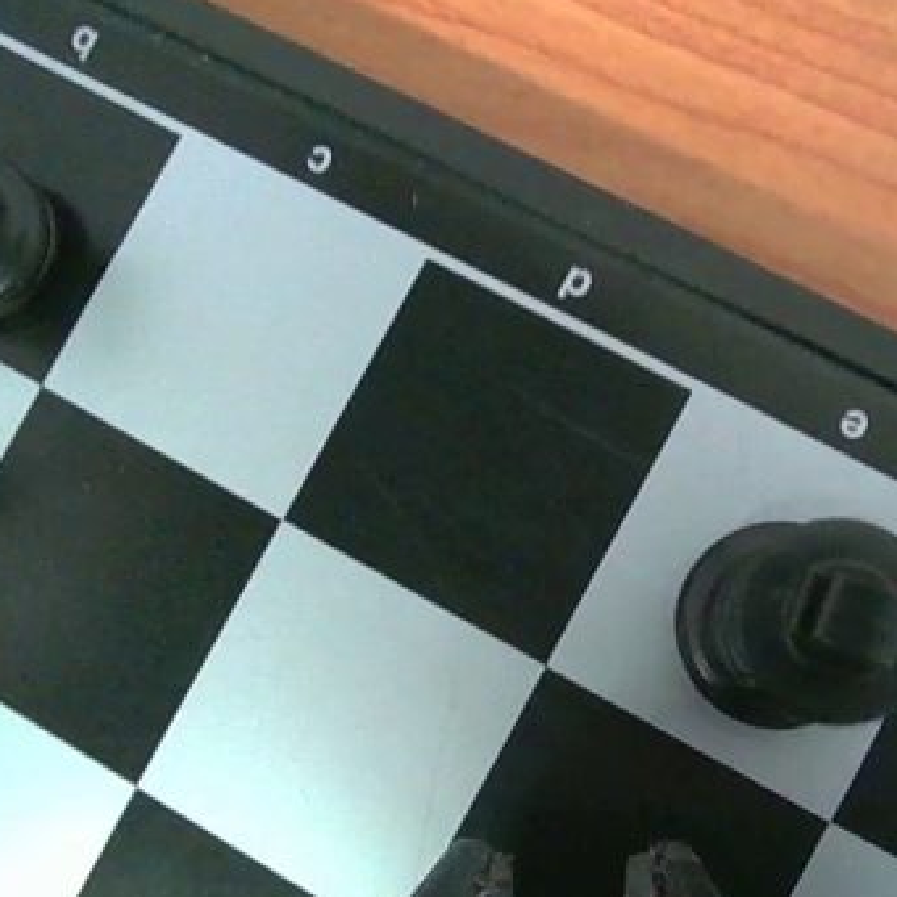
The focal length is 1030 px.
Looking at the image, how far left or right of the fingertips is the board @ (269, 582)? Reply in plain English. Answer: 32 mm left.
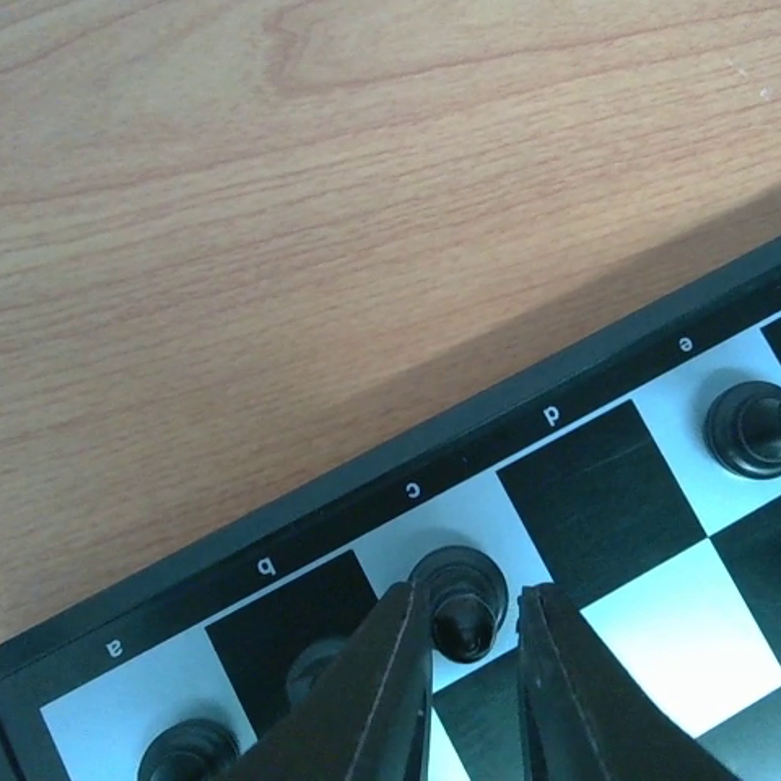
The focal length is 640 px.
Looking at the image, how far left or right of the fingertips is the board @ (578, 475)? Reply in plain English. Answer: 20 mm right.
